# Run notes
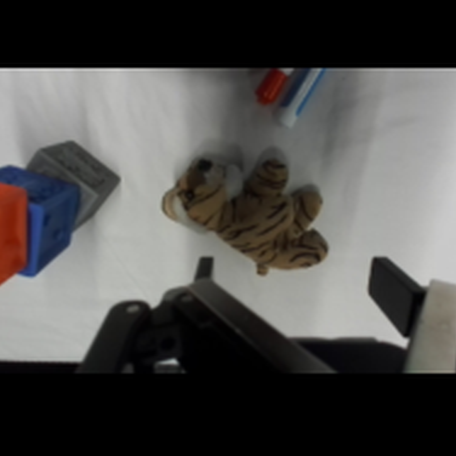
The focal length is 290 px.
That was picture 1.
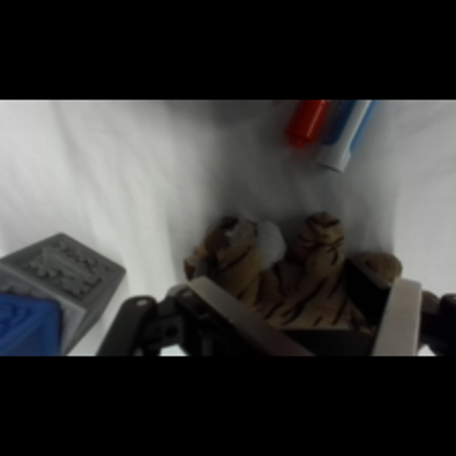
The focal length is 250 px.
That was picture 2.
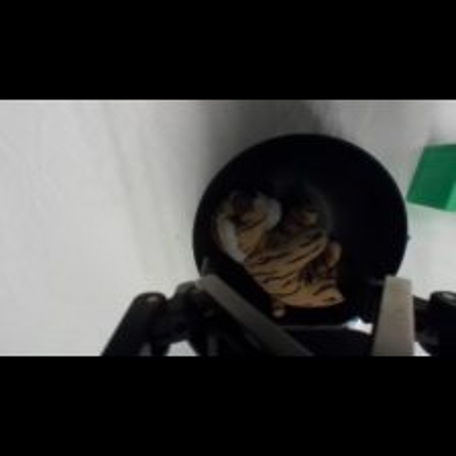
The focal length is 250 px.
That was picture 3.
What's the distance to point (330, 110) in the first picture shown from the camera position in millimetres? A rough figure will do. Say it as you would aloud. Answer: Two hundred fifty-nine millimetres
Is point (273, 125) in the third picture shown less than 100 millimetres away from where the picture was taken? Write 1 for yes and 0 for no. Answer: 0
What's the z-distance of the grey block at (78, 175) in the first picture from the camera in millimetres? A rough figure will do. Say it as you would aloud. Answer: Two hundred forty-two millimetres
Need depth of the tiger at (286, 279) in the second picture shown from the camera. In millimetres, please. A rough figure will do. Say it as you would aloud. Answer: One hundred forty-three millimetres
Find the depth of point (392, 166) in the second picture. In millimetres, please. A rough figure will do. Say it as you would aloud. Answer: One hundred fifty-eight millimetres
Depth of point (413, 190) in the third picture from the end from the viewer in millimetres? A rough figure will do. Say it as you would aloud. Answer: Two hundred eighty-five millimetres
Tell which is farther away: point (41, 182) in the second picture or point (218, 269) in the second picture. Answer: Point (41, 182) in the second picture
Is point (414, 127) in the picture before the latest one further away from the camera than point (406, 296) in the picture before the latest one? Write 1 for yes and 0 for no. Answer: 1
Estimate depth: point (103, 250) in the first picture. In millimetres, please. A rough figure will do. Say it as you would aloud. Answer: Three hundred fifteen millimetres
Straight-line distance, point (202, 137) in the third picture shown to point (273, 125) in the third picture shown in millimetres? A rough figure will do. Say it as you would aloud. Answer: Seventy-one millimetres
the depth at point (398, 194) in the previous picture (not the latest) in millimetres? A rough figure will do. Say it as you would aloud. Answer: One hundred sixty-three millimetres
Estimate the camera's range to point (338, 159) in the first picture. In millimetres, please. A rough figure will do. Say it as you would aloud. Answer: Two hundred seventy-five millimetres
